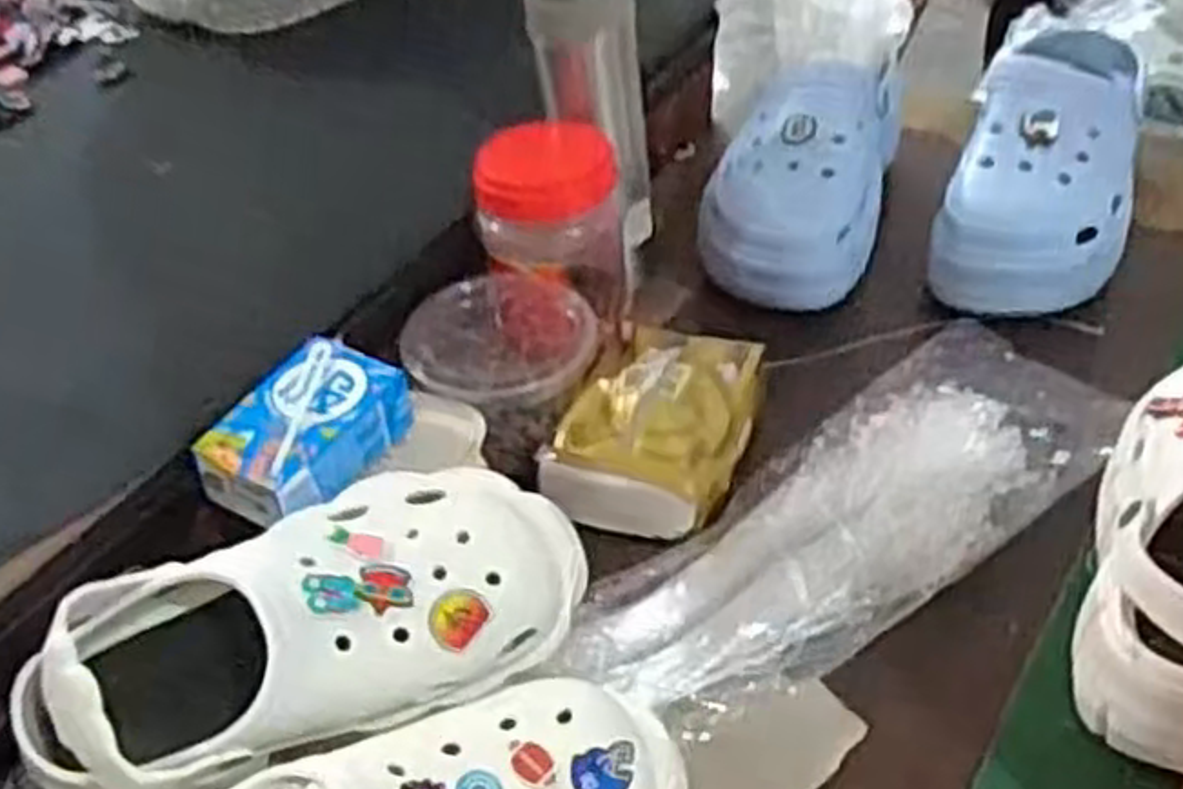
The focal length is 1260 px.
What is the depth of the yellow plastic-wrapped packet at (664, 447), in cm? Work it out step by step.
Endpoints: (539, 451), (745, 450)
Actual size ≈ 11.9 cm
Size in pixels = sqrt((745 - 539)^2 + (451 - 450)^2) = 206 px
Depth = focal length * actual size / size in pixels = 1260 * 11.9 / 206 = 72.8 cm
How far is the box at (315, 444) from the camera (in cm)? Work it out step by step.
Endpoints: (226, 509), (387, 363)
Actual size ≈ 11.8 cm
Size in pixels = sqrt((387 - 226)^2 + (509 - 363)^2) = 217 px
Depth = focal length * actual size / size in pixels = 1260 * 11.8 / 217 = 68.5 cm
